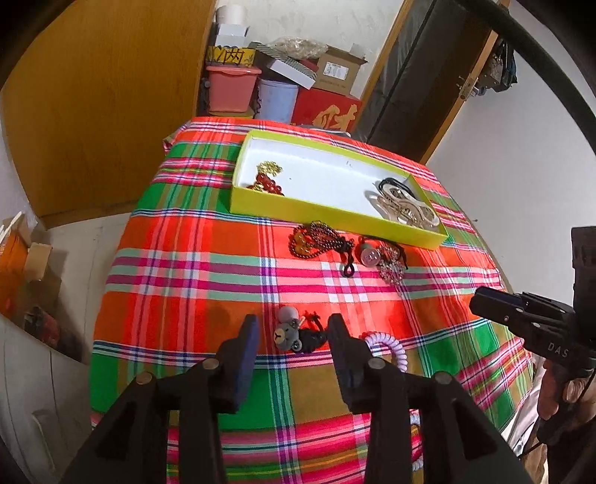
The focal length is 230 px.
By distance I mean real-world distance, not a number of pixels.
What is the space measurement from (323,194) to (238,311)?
7.25 inches

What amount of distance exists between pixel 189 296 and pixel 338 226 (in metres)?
0.16

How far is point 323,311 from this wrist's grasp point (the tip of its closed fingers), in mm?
61

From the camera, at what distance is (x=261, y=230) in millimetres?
220

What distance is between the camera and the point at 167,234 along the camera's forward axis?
0.610 ft

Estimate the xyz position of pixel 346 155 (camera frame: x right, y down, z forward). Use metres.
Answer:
(0.080, -0.164, 0.327)

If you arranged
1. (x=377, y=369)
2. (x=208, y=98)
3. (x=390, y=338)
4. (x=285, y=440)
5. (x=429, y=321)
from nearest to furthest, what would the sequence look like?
(x=377, y=369) < (x=285, y=440) < (x=390, y=338) < (x=429, y=321) < (x=208, y=98)

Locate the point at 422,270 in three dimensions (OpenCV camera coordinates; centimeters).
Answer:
(15.7, 1.3, 25.3)

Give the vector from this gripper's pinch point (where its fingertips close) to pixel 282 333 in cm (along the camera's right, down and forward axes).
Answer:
(-0.9, 1.6, 2.3)

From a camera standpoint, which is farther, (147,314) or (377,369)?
(147,314)

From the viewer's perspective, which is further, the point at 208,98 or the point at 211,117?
the point at 208,98

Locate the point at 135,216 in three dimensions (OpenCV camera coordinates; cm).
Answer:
(-16.2, -4.4, 18.8)

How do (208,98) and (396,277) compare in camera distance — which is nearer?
(396,277)

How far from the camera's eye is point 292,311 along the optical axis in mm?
167

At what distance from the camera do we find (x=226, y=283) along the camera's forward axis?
0.18 meters

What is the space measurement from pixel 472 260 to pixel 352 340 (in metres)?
0.36

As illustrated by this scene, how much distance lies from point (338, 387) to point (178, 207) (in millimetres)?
219

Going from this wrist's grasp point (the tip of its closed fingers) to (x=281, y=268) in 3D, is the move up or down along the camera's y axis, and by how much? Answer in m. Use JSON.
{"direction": "up", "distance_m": 0.027}

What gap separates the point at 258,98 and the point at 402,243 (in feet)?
3.14

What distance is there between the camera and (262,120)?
385 millimetres

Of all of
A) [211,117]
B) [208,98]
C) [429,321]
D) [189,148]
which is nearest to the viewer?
[429,321]

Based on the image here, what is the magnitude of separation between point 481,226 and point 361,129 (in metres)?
1.27

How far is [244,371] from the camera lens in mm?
79

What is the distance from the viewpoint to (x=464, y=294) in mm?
255

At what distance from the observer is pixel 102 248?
641 millimetres

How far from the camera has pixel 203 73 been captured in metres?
0.61

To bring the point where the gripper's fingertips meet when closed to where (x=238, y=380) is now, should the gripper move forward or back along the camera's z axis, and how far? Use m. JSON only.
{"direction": "back", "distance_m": 0.058}
